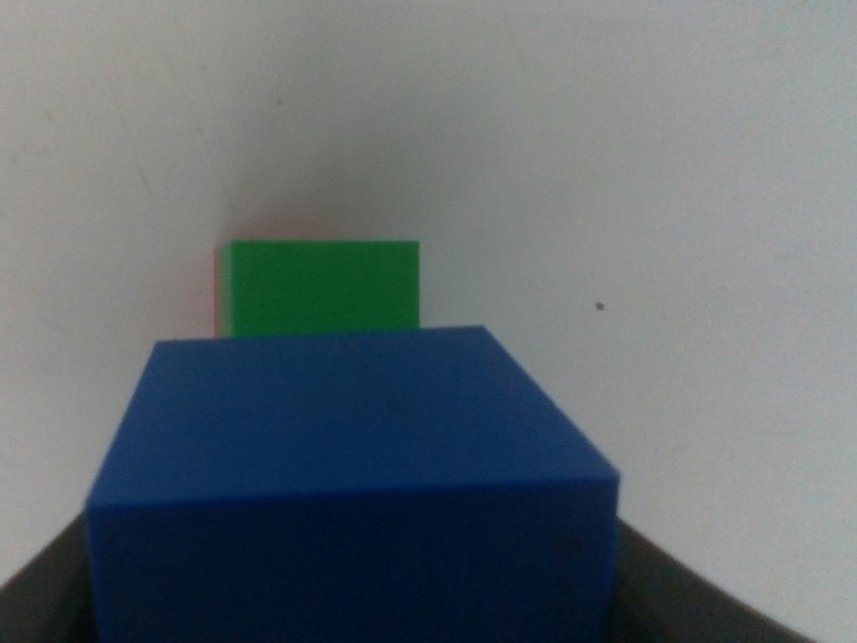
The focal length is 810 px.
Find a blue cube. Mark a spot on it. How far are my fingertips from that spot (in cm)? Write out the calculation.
Where the fingertips would meet: at (338, 532), depth ≈ 11.9 cm
Blue cube: at (347, 483), depth ≈ 8.7 cm
Forward = object depth − fingertip depth = 8.7 − 11.9 = -3.2 cm
Right of the fingertips ≈ 0.0 cm
Down from the fingertips ≈ -1.4 cm
Distance = √(forward² + right² + down²) = √((-3.2)² + 0.0² + (-1.4)²) = 3.5 cm
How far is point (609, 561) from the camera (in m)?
0.09
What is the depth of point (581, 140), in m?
0.32
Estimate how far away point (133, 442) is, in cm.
10.0
